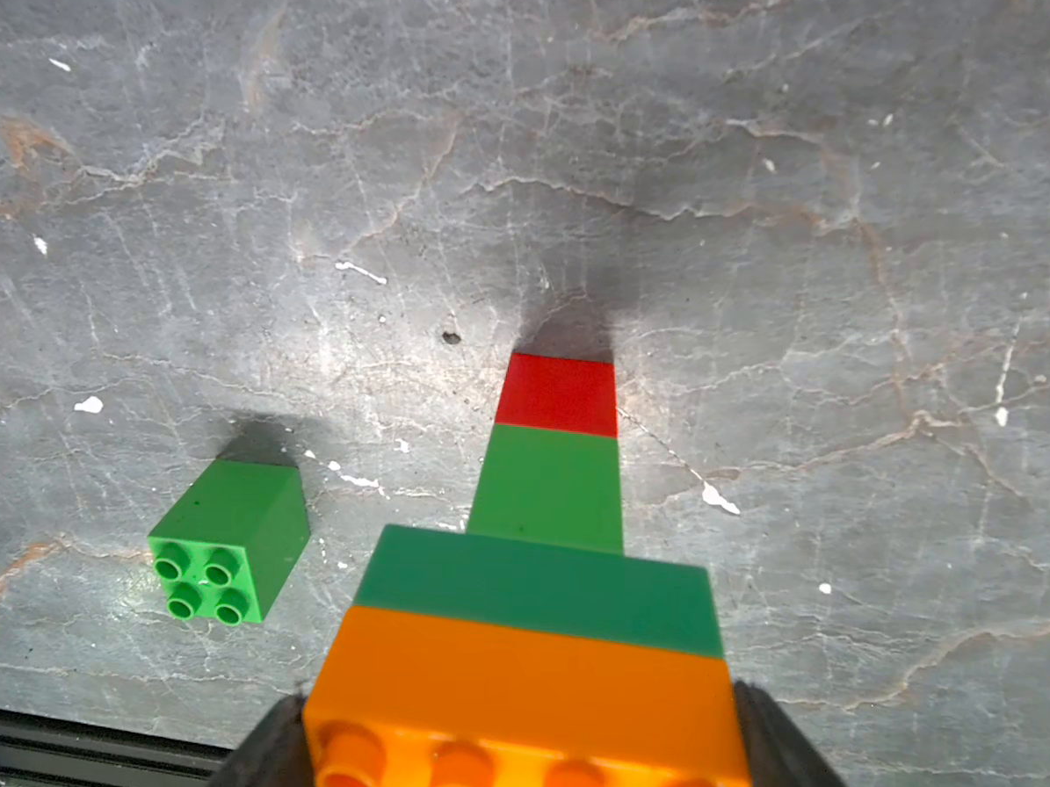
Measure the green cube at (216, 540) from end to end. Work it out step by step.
Actual size: about 4.9 cm
Opposite edges: (151, 533), (303, 550)
Size in pixels = sqrt((303 - 151)^2 + (550 - 533)^2) = 153 px
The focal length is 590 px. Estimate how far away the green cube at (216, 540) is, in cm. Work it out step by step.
Distance = focal length * actual size / size in pixels = 590 * 4.9 / 153 = 18.9 cm
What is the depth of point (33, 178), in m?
0.173
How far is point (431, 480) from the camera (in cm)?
20.9
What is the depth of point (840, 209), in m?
0.155
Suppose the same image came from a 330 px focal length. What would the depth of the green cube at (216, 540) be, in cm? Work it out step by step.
Distance = focal length * actual size / size in pixels = 330 * 4.9 / 153 = 10.6 cm
